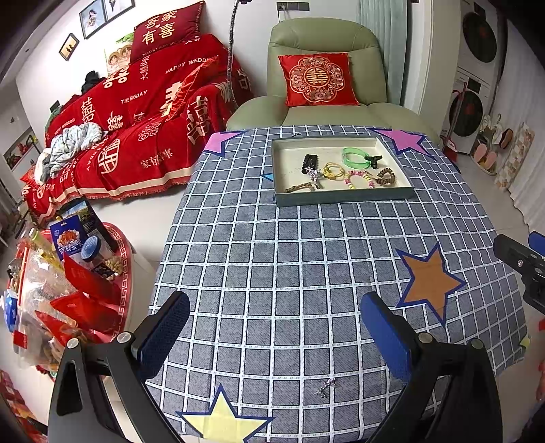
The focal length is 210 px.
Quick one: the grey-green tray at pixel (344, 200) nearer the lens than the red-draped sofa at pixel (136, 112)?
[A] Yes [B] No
[A]
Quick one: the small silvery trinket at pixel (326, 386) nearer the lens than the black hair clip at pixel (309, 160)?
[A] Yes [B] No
[A]
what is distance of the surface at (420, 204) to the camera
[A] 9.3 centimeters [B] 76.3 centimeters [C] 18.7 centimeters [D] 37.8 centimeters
[D]
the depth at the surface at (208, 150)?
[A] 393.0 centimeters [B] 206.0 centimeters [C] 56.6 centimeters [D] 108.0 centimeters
[C]
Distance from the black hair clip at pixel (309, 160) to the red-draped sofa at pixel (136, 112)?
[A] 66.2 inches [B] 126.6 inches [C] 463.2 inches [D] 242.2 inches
[A]
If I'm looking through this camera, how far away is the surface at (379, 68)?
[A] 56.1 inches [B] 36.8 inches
[B]
